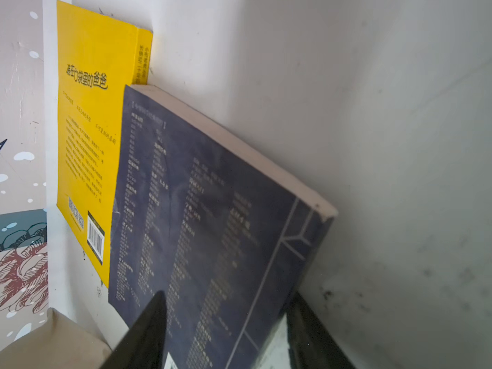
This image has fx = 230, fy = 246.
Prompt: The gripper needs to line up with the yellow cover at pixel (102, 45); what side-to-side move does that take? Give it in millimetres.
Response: 90 to the left

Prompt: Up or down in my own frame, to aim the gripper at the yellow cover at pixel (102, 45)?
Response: up

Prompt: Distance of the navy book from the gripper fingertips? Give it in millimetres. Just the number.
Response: 27

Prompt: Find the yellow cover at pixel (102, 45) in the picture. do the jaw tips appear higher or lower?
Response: lower

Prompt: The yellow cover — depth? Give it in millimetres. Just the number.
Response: 166

